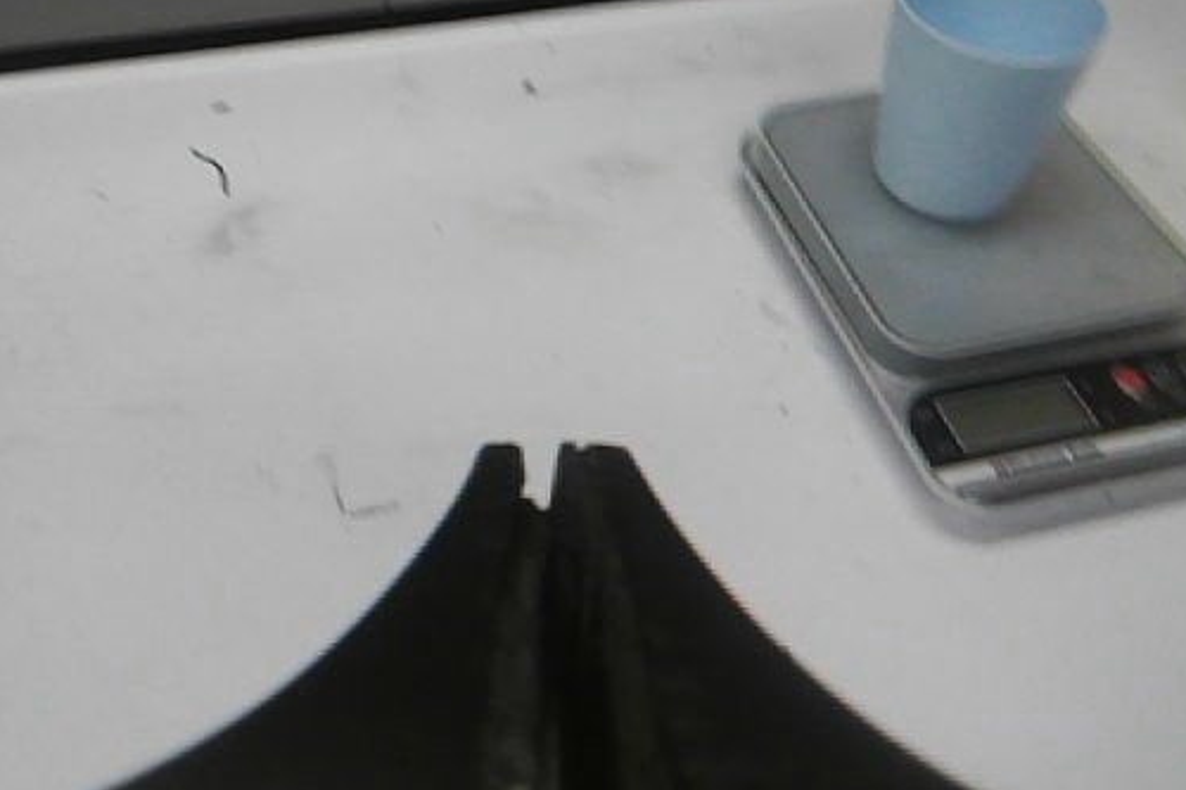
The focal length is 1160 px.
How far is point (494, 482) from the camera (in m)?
0.113
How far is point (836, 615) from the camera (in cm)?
37.9
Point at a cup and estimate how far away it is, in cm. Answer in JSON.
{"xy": [1035, 32], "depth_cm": 45.2}
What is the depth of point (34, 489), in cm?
39.6
